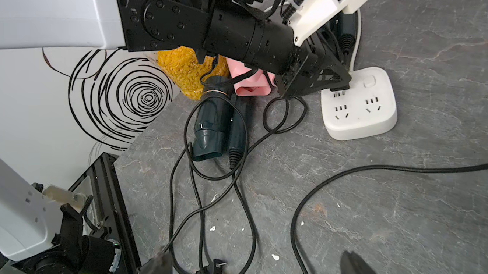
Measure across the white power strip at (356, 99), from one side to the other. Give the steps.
Actual size: about 8.8 cm
Edge pixels: (351, 78), (365, 136)
Apparent size = sqrt((365 - 351)^2 + (136 - 78)^2) = 60 px
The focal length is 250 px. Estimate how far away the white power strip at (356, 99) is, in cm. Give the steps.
Distance = focal length * actual size / apparent size = 250 * 8.8 / 60 = 36.7 cm
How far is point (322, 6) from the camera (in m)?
0.267
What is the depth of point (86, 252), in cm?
40.0
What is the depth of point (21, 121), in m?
0.560
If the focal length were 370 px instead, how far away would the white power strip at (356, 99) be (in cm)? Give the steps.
Distance = focal length * actual size / apparent size = 370 * 8.8 / 60 = 54.3 cm
